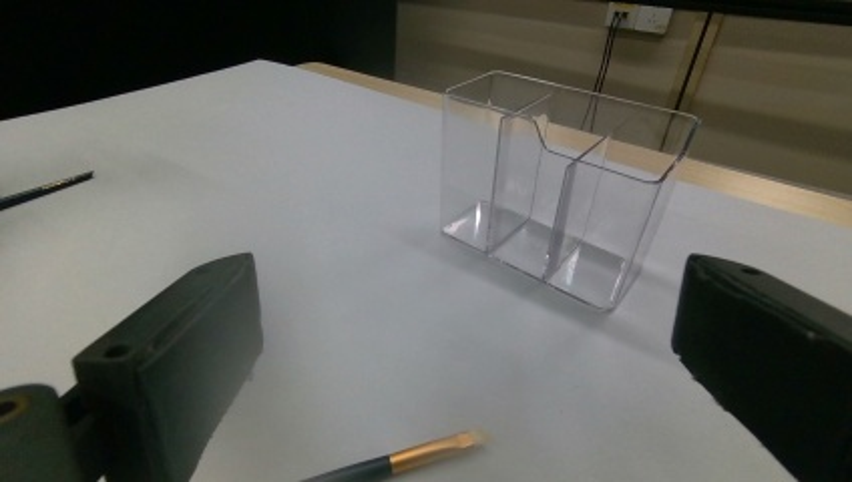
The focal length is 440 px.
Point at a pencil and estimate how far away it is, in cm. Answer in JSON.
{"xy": [45, 191], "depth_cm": 35.1}
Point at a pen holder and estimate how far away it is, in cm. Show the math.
Position in the image: (607, 137)
Opposite edges: (509, 264), (579, 90)
Span in the image = sqrt((579 - 509)**2 + (264 - 90)**2) = 188 px
Physical span ~ 11.3 cm
Depth = focal length * physical span / span in the image = 440 * 11.3 / 188 = 26.4 cm
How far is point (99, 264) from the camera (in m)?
0.28
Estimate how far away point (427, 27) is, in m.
1.74
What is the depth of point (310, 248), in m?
0.30
